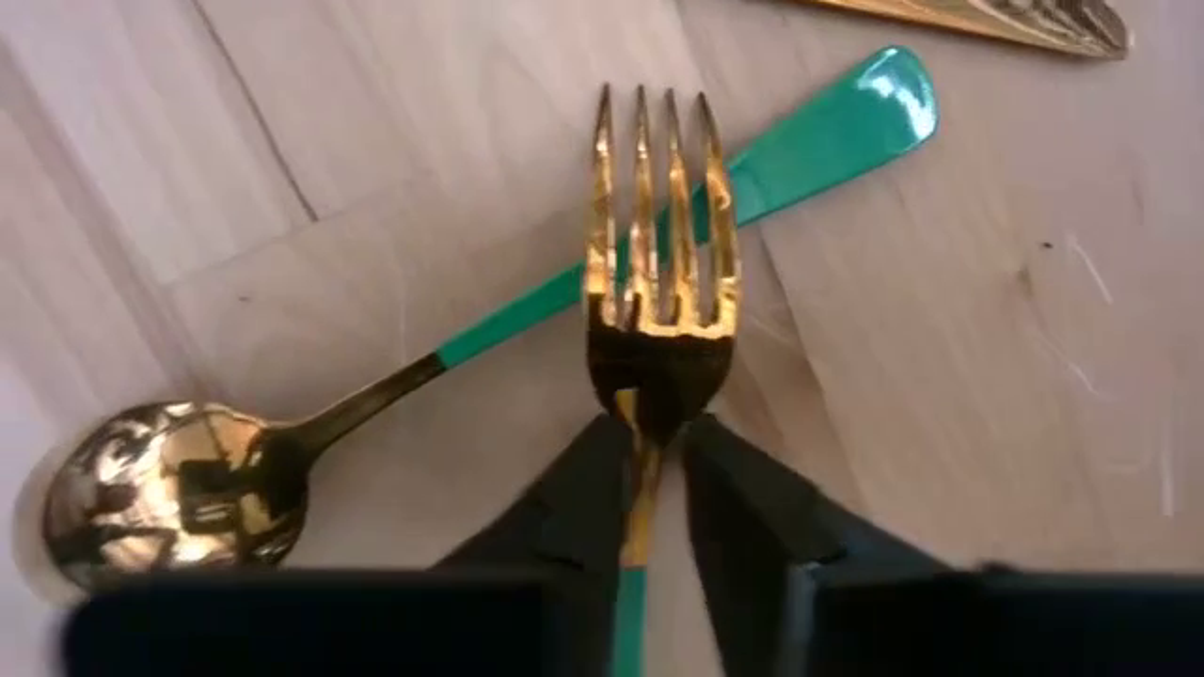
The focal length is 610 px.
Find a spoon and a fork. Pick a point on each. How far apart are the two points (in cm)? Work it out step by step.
Spoon: pixel (177, 495), depth ≈ 9.1 cm
Fork: pixel (659, 354), depth ≈ 8.9 cm
Gap across the image ≈ 7.5 cm
Depth gap = 9.1 - 8.9 = 0.2 cm
Straight-line distance = √(gap across the image² + depth gap²) = √(7.5² + 0.2²) = 7.5 cm
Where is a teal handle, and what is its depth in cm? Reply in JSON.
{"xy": [862, 123], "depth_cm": 10.1}
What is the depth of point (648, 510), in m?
0.098
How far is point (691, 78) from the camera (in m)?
0.100
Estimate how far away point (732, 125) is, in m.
0.103
